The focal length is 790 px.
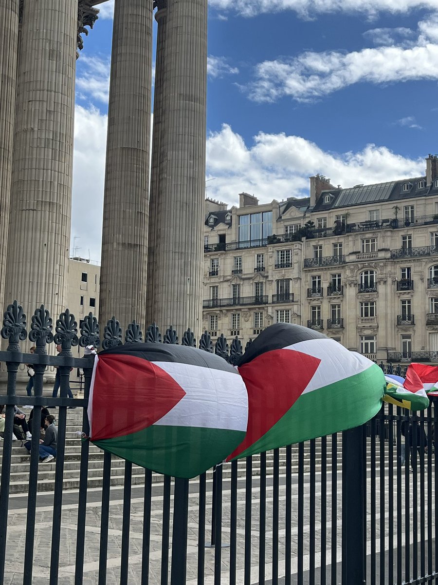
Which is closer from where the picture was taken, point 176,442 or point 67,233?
point 176,442

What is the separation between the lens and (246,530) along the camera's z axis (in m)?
4.73

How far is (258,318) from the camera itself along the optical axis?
75.9m

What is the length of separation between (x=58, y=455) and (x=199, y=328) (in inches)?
904

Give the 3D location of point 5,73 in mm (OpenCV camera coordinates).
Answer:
(-6673, -6824, 24547)

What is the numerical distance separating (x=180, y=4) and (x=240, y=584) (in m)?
22.4

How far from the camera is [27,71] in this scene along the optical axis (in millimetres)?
21391

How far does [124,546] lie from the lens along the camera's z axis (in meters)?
4.00

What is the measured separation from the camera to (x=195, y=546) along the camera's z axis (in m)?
10.2

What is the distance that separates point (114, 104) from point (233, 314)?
5034 centimetres

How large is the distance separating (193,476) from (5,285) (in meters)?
18.3

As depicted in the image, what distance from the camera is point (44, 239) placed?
20.9 m

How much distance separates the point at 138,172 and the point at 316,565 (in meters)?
20.3

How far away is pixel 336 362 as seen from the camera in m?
5.04

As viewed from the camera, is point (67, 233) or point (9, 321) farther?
point (67, 233)

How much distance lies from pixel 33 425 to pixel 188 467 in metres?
0.87

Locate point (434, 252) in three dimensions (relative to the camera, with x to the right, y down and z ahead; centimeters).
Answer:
(1841, -338, 6712)

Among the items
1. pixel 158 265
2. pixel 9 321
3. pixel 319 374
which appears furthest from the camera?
pixel 158 265

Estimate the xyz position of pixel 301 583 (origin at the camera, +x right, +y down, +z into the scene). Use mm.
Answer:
(552, 1930, 5230)

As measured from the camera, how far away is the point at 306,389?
191 inches

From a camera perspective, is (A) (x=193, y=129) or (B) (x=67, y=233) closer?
(B) (x=67, y=233)

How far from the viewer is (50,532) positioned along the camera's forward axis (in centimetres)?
1070

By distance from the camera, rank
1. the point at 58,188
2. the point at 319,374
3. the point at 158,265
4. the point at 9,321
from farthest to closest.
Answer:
the point at 158,265 → the point at 58,188 → the point at 319,374 → the point at 9,321
